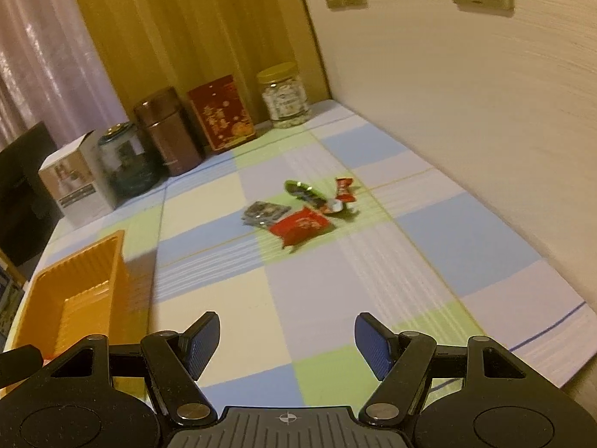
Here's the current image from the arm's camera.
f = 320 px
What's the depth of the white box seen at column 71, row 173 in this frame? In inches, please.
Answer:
23.7 in, roughly.
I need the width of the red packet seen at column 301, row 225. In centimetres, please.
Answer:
I'd put it at 3.7 cm.
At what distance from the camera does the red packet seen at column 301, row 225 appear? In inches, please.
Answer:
The camera is 15.8 in from the red packet seen at column 301, row 225.
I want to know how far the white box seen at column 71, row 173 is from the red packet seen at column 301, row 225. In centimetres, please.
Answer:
Around 55.9 cm, point to point.
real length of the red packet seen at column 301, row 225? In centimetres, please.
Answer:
My estimate is 6.2 cm.
